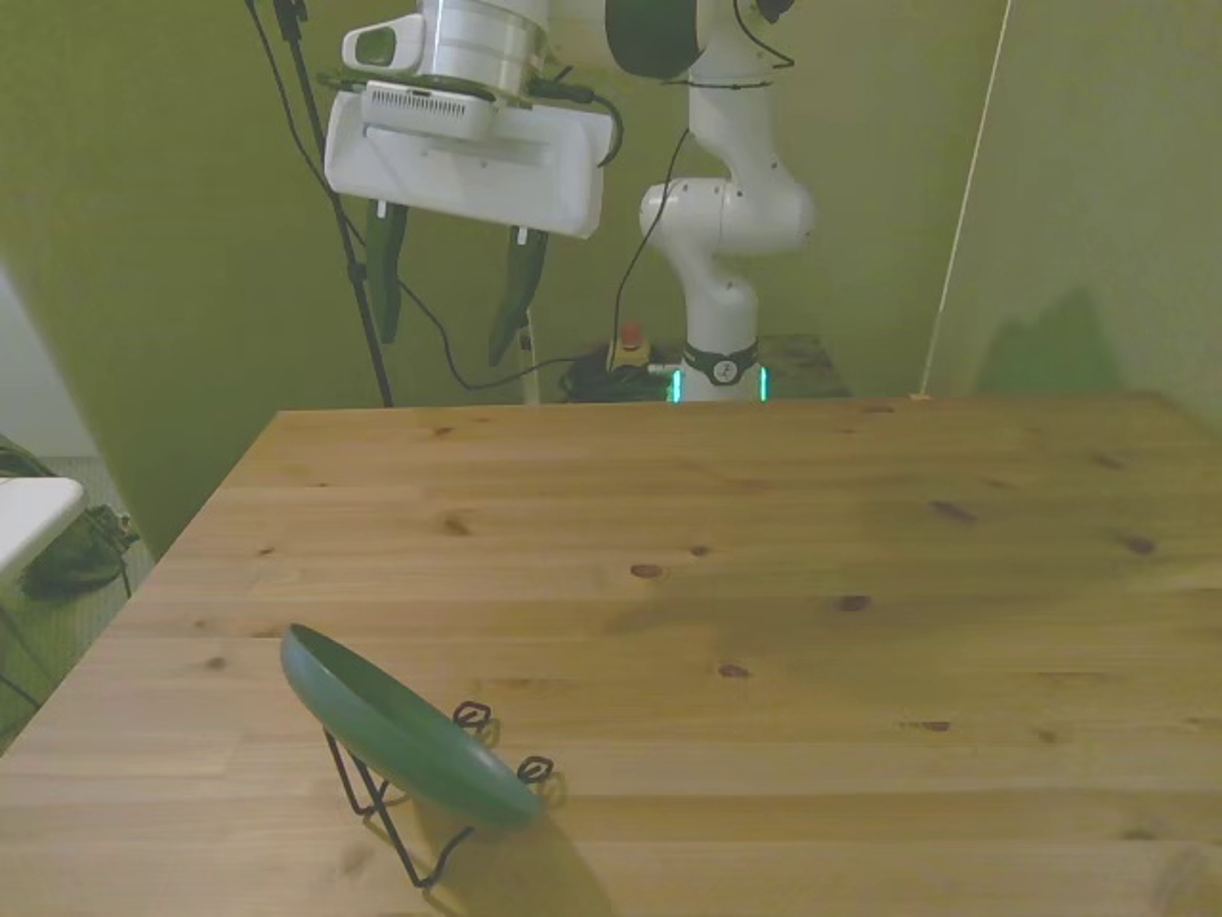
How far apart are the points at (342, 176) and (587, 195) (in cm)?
18.1
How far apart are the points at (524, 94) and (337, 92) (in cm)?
13.2
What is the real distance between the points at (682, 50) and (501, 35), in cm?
13.6
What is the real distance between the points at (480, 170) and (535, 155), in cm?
4.0
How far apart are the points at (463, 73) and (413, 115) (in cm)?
5.8
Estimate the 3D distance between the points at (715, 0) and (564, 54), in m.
0.115
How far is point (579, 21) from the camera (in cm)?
52.3
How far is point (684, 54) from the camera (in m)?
0.528
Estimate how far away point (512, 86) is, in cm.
47.9
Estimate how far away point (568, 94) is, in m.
0.487
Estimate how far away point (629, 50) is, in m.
0.525
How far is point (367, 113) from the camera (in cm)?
51.3
